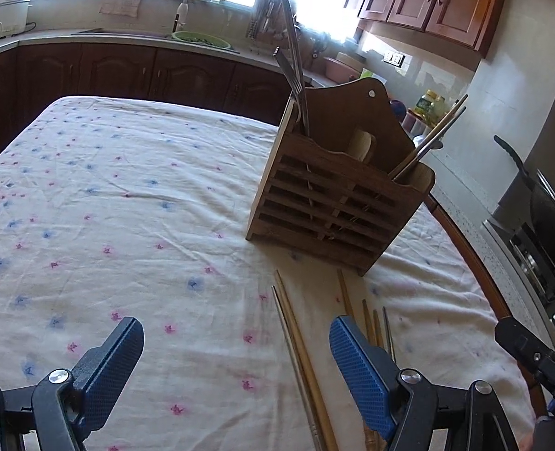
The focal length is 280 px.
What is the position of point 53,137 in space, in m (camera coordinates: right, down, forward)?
(-0.297, -0.128, 0.284)

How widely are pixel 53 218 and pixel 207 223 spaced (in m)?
0.15

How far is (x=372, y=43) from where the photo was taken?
1.61 metres

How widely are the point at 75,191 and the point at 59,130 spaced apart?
0.16m

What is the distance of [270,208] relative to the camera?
0.839ft

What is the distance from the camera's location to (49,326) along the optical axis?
13.2 cm

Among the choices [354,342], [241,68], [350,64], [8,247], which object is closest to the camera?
[354,342]

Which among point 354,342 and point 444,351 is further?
point 444,351

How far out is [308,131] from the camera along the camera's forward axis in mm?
222

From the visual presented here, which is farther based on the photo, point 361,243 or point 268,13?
point 268,13

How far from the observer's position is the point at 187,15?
123.9 centimetres

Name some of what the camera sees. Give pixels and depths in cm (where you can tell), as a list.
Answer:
- fork (294, 80)
- flowered tablecloth (73, 227): 19.9 cm
- wooden utensil holder (333, 200): 24.8 cm

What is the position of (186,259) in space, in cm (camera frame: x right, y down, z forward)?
(-7.6, 2.8, 22.6)

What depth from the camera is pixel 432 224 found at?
51.2 centimetres

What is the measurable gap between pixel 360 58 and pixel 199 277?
6.627 ft

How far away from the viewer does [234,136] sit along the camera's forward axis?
17.61 inches

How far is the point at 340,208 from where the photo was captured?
9.93 inches

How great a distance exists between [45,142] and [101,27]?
1520 millimetres
